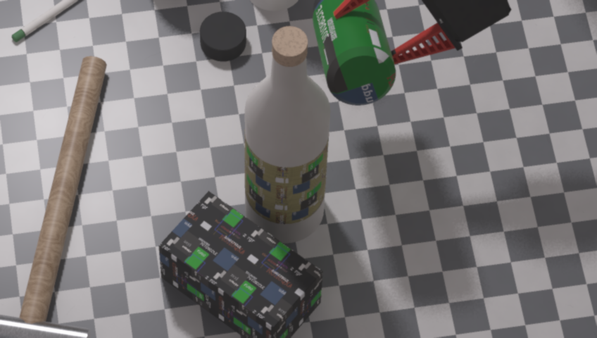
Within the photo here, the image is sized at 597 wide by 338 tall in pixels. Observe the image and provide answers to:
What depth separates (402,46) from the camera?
2.046 metres

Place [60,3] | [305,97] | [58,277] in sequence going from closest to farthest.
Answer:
[305,97] → [58,277] → [60,3]

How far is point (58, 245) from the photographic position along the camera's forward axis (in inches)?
81.87

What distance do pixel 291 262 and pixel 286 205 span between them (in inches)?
2.15

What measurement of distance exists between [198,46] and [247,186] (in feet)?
0.697

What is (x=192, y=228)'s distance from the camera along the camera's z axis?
203.9 cm

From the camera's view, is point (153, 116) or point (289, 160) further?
point (153, 116)

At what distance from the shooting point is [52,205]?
2.096 metres

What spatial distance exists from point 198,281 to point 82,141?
0.202 metres

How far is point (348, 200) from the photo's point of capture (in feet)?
6.999

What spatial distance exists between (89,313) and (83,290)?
2.5 cm

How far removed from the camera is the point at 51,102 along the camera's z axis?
2.179m

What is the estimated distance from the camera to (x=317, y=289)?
204.3cm

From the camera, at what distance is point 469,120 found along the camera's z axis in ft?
7.149

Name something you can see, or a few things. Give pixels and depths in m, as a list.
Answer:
- jar (354, 52): 1.970 m
- cylinder (222, 36): 2.194 m

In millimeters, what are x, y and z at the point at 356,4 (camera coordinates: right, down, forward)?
(53, -149, 2009)

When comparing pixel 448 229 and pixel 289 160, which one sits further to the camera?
pixel 448 229

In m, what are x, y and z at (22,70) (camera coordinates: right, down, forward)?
(-0.274, -0.098, 2.196)
